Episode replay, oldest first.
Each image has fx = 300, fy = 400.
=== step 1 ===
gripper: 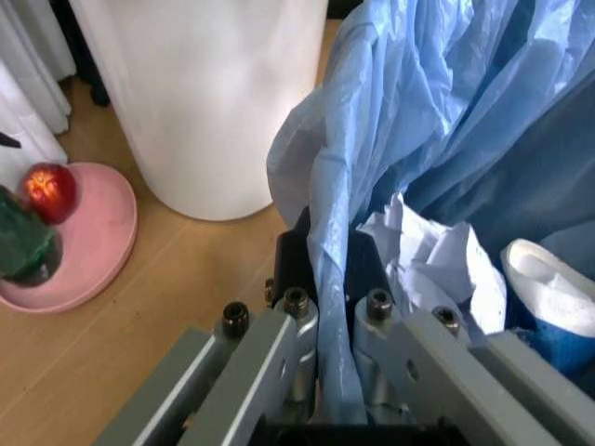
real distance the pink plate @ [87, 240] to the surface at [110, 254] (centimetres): 5
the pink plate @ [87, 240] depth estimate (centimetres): 49
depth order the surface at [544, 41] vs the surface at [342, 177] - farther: surface at [544, 41]
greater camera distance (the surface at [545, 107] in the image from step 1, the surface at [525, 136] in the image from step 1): surface at [525, 136] in the image from step 1
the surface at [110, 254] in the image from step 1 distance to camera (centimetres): 48
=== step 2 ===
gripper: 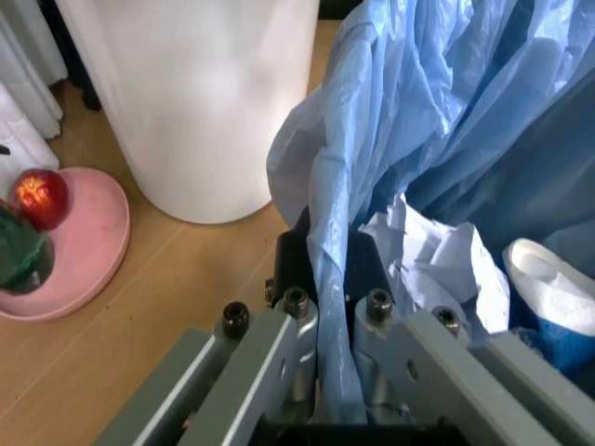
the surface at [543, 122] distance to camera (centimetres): 18
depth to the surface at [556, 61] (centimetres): 15
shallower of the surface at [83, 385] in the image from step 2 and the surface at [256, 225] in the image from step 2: surface at [83, 385] in the image from step 2
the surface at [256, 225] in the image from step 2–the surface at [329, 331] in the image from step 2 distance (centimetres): 46
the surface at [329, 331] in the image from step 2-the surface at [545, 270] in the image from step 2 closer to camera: surface at [329, 331] in the image from step 2
